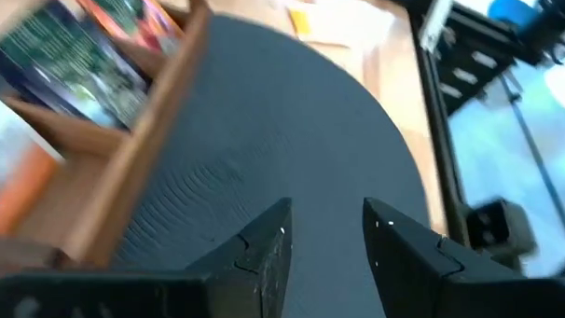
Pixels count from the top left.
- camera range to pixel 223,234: 221 mm
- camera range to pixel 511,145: 1896 mm
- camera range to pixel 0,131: 159 mm
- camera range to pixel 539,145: 2010 mm
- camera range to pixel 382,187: 292 mm
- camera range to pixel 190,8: 269 mm
